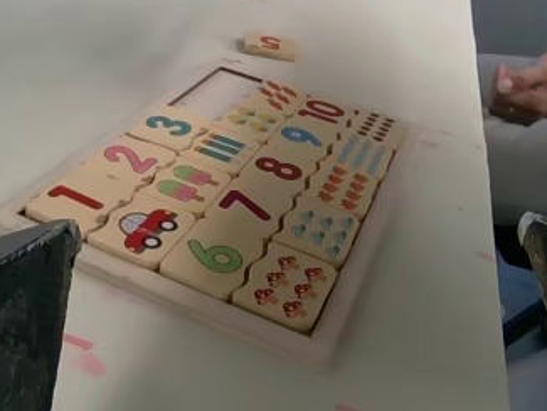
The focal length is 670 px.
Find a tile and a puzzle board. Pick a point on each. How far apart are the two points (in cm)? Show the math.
Tile: at (286, 288), depth ≈ 23.1 cm
Puzzle board: at (238, 202), depth ≈ 27.0 cm
Offset in the image plane ≈ 3.3 cm
Depth offset = 27.0 - 23.1 = 3.9 cm
Distance = sqrt(offset in the image plane^2 + depth offset^2) = sqrt(3.3^2 + 3.9^2) = 5.1 cm
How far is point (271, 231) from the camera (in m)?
0.259
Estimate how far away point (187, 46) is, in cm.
41.6
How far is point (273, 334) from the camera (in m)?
0.214
